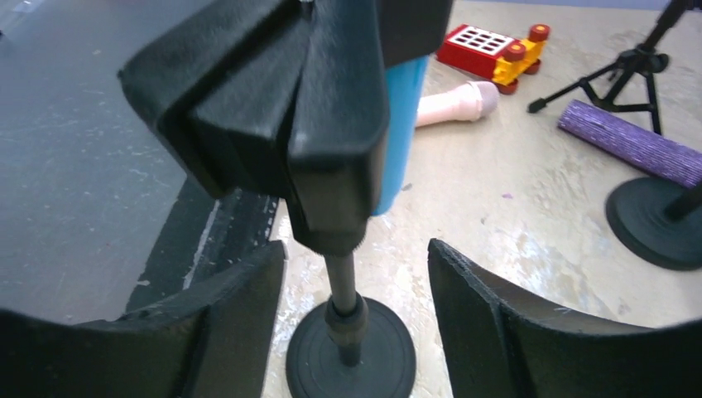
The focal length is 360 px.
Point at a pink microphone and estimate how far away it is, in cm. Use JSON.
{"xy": [466, 103], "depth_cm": 43.4}
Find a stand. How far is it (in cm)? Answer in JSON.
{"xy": [352, 358], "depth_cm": 27.6}
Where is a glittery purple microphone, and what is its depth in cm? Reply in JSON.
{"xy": [656, 155], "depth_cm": 39.6}
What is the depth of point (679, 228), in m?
0.360
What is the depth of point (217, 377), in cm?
7.7
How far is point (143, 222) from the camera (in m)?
0.376
